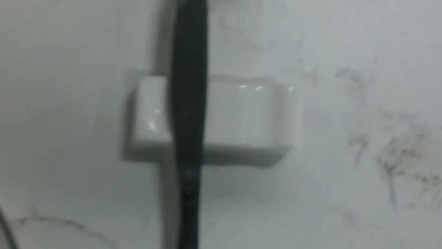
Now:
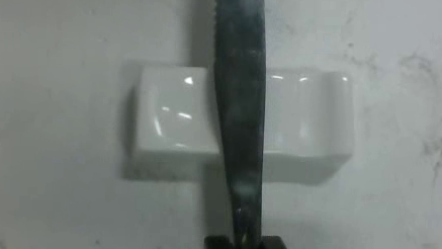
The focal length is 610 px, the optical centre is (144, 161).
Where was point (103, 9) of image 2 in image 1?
[111, 28]
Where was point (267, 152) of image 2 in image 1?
[232, 143]
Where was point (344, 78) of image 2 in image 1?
[290, 88]
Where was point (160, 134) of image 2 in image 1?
[152, 128]
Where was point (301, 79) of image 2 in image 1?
[259, 87]
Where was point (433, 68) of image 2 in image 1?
[361, 80]
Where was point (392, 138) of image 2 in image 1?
[326, 133]
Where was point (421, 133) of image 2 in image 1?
[348, 129]
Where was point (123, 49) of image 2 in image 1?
[126, 60]
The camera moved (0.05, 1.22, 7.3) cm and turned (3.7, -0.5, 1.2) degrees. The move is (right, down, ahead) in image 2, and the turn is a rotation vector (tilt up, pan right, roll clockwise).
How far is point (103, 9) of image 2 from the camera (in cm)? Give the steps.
In image 1: (111, 28)
Lens distortion: small
With the camera's turn undone = (111, 28) rotated by (-3.7, 0.5, -1.2) degrees = (114, 69)
Parallax in y = 69 - 9 = 60 px
Pixels from centre = 69 - 161 = -92 px
Depth = (focal length * move down - pixels from centre * move ahead) / parallax = (610 * 1.22 - (-92) * 7.3) / 60 = (744.2 - (-671.6)) / 60 = 1415.8 / 60 = 23.6 cm
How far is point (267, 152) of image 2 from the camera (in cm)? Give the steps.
In image 1: (232, 143)
Lens distortion: small
With the camera's turn undone = (232, 143) rotated by (-3.7, 0.5, -1.2) degrees = (237, 181)
Parallax in x = 237 - 267 = -30 px
Pixels from centre = 237 - 144 = 93 px
Depth = (focal length * move right - pixels from centre * move ahead) / parallax = (610 * 0.05 - 93 * 7.3) / (-30) = (30.5 - 678.9) / (-30) = -648.4 / (-30) = 21.6 cm
